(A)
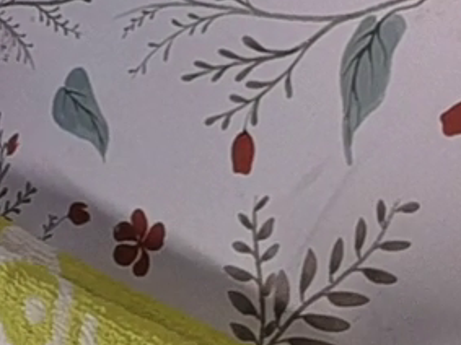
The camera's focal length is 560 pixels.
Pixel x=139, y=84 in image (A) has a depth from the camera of 14.8 centimetres.
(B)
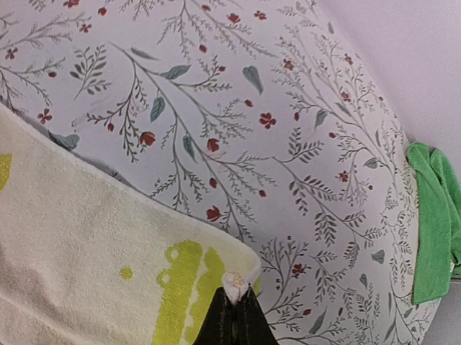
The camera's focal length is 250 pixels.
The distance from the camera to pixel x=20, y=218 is 12.9 centimetres.
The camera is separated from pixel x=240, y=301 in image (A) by 12.2 centimetres.
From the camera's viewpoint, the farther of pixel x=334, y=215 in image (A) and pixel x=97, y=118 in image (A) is pixel x=97, y=118 in image (A).
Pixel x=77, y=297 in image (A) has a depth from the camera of 12.7 centimetres.
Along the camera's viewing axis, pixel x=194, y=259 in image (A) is 13.0 centimetres out.
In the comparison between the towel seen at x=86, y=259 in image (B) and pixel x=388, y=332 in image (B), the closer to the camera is the towel seen at x=86, y=259 in image (B).
